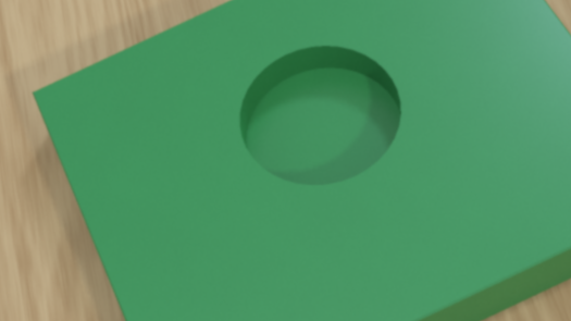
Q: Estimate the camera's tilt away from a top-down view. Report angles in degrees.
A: 30
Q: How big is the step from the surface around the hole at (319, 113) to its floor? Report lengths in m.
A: 0.011
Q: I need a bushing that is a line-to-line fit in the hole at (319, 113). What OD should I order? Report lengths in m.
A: 0.044
